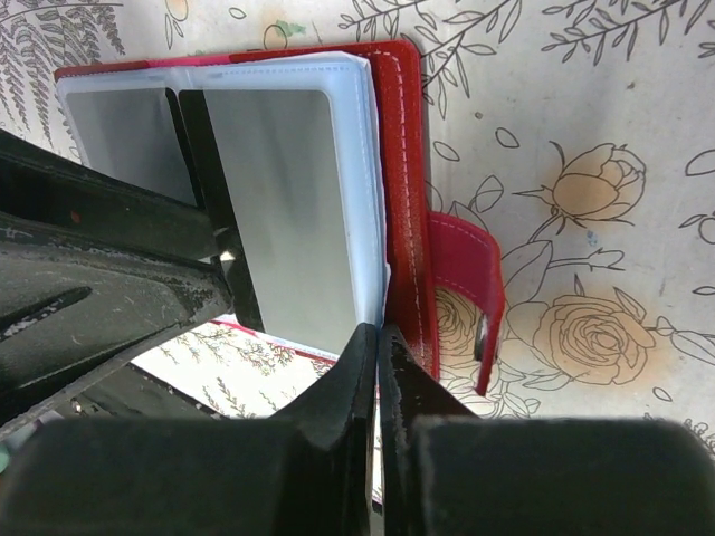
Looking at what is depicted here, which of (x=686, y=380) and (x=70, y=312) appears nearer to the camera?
(x=686, y=380)

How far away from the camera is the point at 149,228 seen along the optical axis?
163 mm

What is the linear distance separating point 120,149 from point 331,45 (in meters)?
0.103

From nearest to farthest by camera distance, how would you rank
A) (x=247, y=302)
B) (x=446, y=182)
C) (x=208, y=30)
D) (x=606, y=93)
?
1. (x=606, y=93)
2. (x=446, y=182)
3. (x=208, y=30)
4. (x=247, y=302)

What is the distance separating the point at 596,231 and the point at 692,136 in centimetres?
2.6

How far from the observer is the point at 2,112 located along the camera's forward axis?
0.244m

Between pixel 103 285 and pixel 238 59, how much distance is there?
73 mm

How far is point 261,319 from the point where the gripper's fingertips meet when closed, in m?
0.051

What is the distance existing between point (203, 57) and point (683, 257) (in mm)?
141

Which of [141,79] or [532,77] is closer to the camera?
[532,77]

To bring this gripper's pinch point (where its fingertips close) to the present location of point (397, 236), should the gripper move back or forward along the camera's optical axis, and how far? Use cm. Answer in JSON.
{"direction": "back", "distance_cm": 1.8}

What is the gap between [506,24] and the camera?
0.098m

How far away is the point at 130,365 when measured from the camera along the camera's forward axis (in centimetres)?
29.4

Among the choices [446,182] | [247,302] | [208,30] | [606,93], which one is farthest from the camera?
[247,302]

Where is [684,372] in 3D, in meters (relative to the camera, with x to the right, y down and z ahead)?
(0.076, 0.024, 0.107)

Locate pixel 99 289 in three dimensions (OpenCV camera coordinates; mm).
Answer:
(-68, 6, 130)

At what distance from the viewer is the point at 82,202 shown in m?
0.155

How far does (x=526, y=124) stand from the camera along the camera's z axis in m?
0.104

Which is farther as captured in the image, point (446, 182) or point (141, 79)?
point (141, 79)

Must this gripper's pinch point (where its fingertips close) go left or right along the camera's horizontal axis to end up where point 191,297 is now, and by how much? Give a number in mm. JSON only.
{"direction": "left", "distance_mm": 53}

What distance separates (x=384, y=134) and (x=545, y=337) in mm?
67

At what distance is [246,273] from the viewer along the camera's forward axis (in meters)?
0.171

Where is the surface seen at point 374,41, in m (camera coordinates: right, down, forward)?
(0.004, -0.053, 0.114)

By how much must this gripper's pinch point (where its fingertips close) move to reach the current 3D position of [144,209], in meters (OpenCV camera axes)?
(-0.075, -0.039, 0.011)

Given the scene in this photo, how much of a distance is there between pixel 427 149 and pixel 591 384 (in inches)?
2.93

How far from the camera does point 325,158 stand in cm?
12.8

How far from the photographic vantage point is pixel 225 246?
17.1cm
